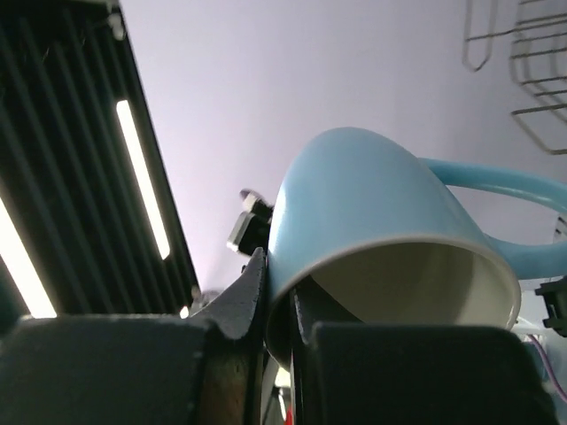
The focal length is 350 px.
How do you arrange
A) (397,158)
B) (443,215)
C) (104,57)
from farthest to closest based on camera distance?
(104,57), (397,158), (443,215)

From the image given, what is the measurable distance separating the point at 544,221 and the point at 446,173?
2.677ft

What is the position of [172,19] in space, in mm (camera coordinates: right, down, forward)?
(-243, -415, 741)

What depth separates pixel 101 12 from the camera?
7.040 ft

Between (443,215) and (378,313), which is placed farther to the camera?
(378,313)

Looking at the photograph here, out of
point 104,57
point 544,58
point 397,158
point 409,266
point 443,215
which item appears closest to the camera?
point 443,215

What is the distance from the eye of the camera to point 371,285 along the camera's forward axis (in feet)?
0.54

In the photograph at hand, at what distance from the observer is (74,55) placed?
195.1 cm

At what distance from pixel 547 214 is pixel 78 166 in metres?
2.14

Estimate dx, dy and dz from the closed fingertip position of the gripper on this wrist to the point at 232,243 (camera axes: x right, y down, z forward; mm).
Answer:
(-52, 14, 215)

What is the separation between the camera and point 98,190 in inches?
83.86

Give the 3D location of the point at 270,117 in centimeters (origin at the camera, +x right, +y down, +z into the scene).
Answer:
(-3.2, -21.7, 79.1)

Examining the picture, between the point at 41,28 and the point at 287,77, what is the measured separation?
6.029 feet

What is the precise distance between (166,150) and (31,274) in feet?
4.16

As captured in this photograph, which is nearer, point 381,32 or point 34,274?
point 381,32

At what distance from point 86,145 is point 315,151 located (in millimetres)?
2223

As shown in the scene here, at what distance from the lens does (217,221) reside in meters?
0.95

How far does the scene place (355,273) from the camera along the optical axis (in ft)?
0.54

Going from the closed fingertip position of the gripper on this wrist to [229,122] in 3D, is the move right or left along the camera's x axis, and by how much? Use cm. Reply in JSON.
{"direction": "left", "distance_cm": 12.9}

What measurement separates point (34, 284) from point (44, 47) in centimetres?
126.0

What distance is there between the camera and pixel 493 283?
11.7cm

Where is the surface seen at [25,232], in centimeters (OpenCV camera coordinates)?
(-128.3, 9.9, 169.5)

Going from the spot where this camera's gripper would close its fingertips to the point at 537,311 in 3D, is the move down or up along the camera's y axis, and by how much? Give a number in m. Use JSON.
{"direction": "down", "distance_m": 0.129}

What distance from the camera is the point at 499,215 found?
0.78 meters

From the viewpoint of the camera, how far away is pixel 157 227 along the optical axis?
103.83 inches

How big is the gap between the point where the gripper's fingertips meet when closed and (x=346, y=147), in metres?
0.05
